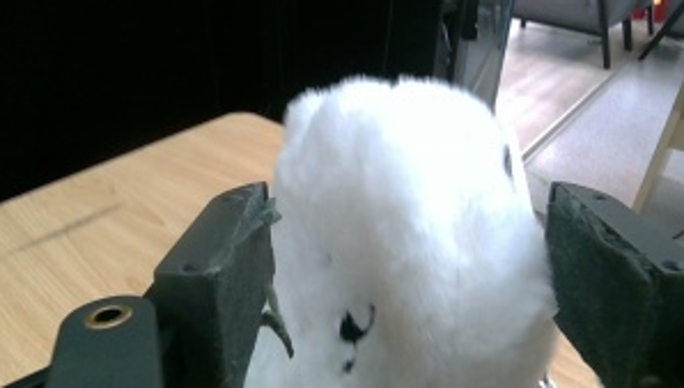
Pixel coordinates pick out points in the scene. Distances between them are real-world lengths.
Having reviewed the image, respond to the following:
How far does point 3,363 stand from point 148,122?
1.023 m

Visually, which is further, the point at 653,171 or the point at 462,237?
the point at 653,171

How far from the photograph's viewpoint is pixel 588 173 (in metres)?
1.767

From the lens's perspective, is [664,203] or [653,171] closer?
[653,171]

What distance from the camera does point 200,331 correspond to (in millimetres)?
72

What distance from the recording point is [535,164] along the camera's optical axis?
1.822 m

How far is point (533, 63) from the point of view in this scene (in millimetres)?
2817

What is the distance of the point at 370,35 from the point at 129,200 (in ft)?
3.222

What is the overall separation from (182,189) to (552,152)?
68.52 inches

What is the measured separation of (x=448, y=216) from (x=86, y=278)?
1.086ft

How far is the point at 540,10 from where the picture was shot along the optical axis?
277.9cm

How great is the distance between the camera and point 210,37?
1.292m

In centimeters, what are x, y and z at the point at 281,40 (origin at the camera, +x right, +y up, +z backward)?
(-16.8, 43.1, -140.6)

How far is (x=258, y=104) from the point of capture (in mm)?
1509

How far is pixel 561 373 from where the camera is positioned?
290 mm

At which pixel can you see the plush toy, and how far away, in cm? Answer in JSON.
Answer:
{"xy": [400, 182], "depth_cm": 9.6}

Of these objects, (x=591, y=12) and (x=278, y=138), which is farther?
(x=591, y=12)

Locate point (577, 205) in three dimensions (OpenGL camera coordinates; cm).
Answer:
(4.2, -0.2, -8.7)
